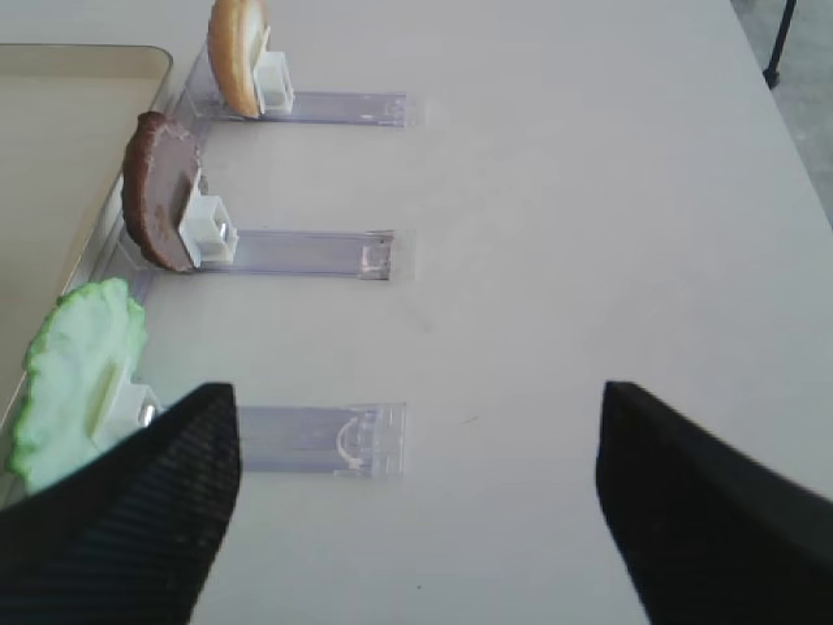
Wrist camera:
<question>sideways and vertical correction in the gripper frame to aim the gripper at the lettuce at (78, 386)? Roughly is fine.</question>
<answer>6 inches to the left / 3 inches down</answer>
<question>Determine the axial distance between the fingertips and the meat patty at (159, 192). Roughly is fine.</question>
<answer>9 inches</answer>
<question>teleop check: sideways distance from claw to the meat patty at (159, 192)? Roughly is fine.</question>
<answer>5 inches to the left</answer>
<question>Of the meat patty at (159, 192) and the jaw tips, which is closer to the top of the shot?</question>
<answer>the meat patty at (159, 192)</answer>
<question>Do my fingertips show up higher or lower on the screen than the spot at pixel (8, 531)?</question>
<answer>higher</answer>
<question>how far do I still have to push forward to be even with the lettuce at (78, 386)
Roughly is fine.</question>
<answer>5 inches</answer>
